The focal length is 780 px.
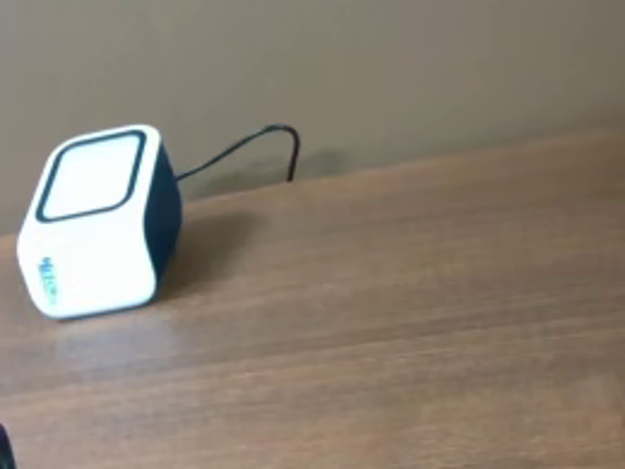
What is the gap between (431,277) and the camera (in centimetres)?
47.4

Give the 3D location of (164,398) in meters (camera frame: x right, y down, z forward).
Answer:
(-0.079, 0.088, 0.445)

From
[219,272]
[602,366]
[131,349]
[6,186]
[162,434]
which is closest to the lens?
[602,366]

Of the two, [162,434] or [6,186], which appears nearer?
[162,434]

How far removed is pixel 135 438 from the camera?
1.381ft

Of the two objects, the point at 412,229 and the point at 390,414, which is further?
the point at 412,229

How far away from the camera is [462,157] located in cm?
61.0

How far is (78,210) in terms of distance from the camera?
1.767 ft

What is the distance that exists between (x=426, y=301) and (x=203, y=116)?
0.292 m

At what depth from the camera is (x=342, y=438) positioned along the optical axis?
377 mm

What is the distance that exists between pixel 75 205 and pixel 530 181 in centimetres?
31.5

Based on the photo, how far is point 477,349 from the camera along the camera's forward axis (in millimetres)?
404

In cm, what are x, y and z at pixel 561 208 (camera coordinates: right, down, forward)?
(16.5, -1.8, 50.4)

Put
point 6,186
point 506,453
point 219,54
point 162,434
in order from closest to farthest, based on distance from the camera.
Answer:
point 506,453, point 162,434, point 219,54, point 6,186

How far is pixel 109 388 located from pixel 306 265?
14.3 cm

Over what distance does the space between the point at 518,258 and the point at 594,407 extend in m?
0.136

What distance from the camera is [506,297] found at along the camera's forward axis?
0.436m

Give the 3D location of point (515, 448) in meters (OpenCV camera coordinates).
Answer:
(0.089, 0.093, 0.341)

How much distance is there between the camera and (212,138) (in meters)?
0.668

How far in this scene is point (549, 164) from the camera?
0.563 metres

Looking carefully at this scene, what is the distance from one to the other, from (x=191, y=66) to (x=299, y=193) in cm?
13.6

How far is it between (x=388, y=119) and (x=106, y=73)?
0.234 metres

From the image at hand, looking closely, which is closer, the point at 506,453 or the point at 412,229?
the point at 506,453
